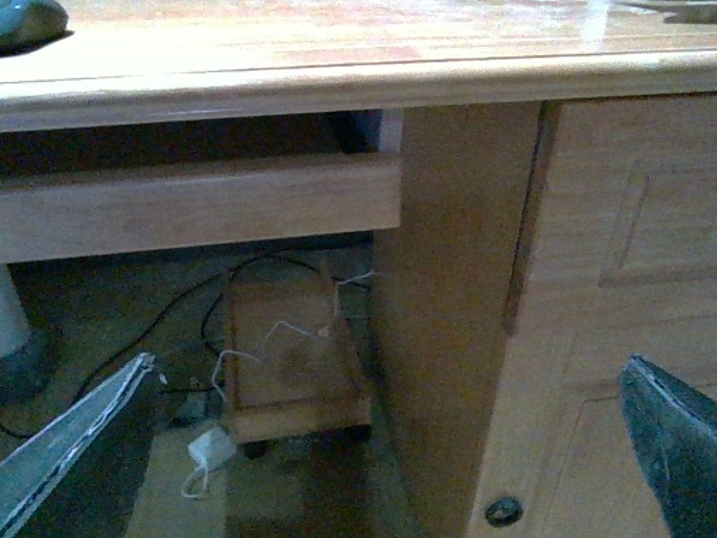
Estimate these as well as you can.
the surface at (570,167) depth estimate - 15.1 inches.
the surface at (709,458) distance to camera - 3.2 inches.
the surface at (228,104) range from camera - 12.0 inches.
the surface at (518,20) z-depth - 17.9 inches.
